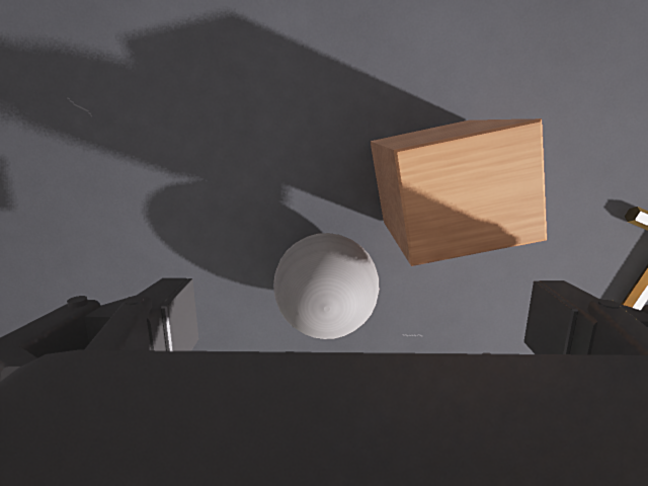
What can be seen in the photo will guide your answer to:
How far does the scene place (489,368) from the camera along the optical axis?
0.057 metres

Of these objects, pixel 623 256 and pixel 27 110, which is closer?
pixel 27 110

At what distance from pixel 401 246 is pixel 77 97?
0.142 meters

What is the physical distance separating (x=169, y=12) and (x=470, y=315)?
0.183 metres

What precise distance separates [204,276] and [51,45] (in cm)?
11.0

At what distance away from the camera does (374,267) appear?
15.4cm

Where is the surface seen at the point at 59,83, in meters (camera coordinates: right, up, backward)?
(-0.106, 0.064, -0.157)

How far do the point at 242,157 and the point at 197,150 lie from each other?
19 mm

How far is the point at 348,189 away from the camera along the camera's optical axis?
170mm

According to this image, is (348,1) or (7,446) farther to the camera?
(348,1)

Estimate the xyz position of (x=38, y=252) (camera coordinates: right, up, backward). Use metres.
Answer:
(-0.130, -0.004, -0.178)

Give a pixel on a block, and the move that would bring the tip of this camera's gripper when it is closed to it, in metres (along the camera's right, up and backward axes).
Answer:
(463, 187), offset (0.028, 0.038, 0.015)

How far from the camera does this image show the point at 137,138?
6.44 inches

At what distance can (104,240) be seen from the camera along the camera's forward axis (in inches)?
6.95

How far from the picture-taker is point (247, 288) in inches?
7.24

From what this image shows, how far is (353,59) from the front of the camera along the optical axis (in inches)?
6.11

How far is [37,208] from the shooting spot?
0.172 m

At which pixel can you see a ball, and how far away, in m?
(326, 286), 0.139 m

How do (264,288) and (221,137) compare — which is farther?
(264,288)
